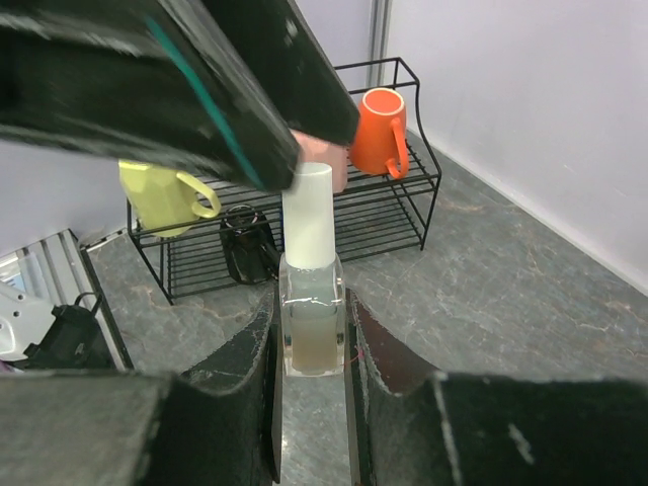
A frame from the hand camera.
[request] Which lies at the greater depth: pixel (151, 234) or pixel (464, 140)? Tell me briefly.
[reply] That would be pixel (464, 140).
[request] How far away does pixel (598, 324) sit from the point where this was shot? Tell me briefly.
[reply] Close to 58.7 centimetres.
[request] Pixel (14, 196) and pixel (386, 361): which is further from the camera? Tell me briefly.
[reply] I'd go with pixel (14, 196).
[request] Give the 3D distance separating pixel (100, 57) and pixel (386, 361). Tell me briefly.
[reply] 8.6 centimetres
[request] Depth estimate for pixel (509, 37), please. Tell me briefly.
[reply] The camera is 64.3 centimetres from pixel (509, 37).
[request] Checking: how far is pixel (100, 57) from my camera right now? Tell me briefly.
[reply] Depth: 8.1 centimetres.
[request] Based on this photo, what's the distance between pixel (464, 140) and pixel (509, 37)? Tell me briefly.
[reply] Just about 21.4 centimetres.
